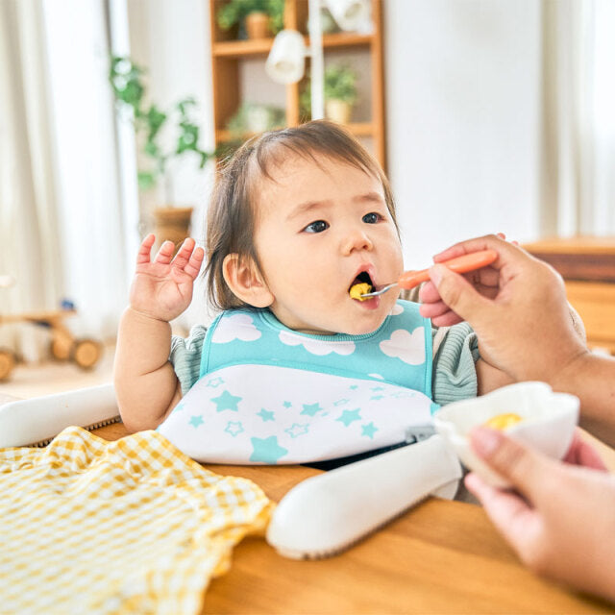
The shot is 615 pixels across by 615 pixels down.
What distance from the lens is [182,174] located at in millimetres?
4773

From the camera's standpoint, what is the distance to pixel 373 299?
0.90 m

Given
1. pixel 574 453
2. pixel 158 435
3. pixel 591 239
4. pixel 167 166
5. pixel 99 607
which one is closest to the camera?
pixel 99 607

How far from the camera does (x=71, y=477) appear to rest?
2.23 feet

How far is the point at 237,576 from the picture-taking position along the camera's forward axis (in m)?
0.49

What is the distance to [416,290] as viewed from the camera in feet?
3.84

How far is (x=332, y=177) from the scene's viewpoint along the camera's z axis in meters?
0.93

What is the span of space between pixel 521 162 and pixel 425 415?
10.9 feet

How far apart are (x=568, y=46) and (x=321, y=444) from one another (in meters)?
3.38

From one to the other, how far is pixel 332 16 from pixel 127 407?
11.9 feet

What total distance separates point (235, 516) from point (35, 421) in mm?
363

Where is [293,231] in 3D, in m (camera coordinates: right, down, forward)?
(-0.02, -0.10, 0.93)

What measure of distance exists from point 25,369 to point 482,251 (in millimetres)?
3575

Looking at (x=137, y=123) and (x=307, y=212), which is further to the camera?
(x=137, y=123)

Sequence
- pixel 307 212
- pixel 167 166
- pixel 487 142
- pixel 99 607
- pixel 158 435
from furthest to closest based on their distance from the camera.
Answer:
pixel 167 166, pixel 487 142, pixel 307 212, pixel 158 435, pixel 99 607

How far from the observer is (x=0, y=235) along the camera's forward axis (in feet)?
12.6

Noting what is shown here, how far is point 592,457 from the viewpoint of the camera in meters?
0.53

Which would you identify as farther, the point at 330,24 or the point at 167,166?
the point at 167,166

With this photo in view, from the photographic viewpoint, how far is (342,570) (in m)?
0.49

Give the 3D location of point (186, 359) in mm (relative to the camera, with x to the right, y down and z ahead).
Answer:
(-162, 71, 964)

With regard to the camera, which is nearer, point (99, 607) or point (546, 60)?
point (99, 607)

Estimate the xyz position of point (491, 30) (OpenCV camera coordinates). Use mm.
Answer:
(969, -1460, 3770)

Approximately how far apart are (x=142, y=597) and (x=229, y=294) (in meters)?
0.68
